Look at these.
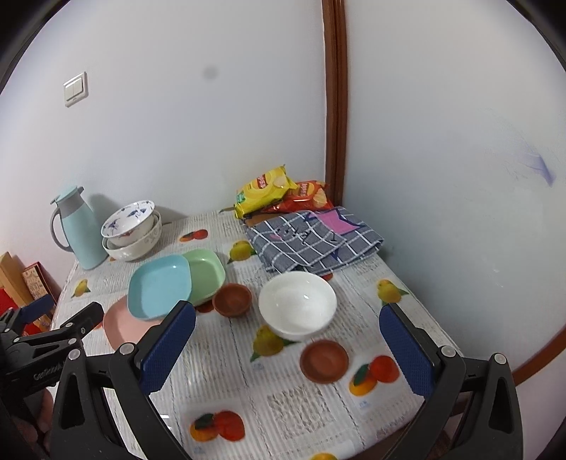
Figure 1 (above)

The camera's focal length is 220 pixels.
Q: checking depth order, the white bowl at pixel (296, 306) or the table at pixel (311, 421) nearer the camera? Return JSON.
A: {"result": "table"}
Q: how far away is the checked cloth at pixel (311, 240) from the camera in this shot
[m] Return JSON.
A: {"result_m": 0.496}
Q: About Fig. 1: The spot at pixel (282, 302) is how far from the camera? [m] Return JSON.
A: {"result_m": 0.370}
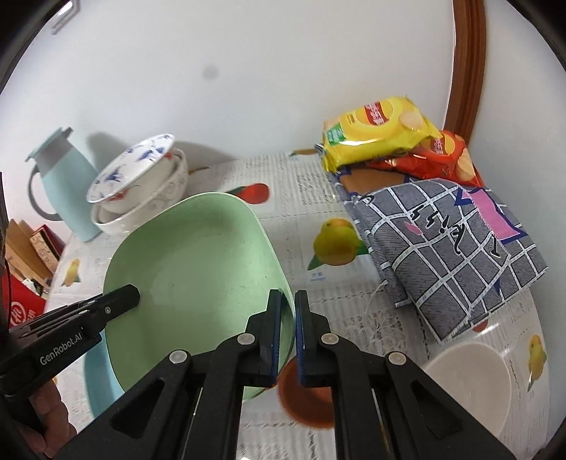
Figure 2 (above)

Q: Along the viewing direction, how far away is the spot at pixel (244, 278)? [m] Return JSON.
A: {"result_m": 0.149}
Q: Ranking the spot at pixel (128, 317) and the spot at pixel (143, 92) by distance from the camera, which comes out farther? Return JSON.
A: {"result": "spot at pixel (143, 92)"}
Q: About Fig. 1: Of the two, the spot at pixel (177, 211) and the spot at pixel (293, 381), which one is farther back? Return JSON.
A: {"result": "spot at pixel (177, 211)"}
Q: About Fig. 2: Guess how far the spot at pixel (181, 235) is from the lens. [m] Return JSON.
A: {"result_m": 0.168}
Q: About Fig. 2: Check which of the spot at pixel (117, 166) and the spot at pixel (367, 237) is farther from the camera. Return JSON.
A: {"result": "spot at pixel (117, 166)"}
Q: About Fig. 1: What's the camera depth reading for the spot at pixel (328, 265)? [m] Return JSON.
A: {"result_m": 0.444}
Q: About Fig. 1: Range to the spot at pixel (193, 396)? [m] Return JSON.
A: {"result_m": 0.247}
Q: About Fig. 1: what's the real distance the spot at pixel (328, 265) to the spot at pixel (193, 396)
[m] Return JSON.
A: {"result_m": 0.354}
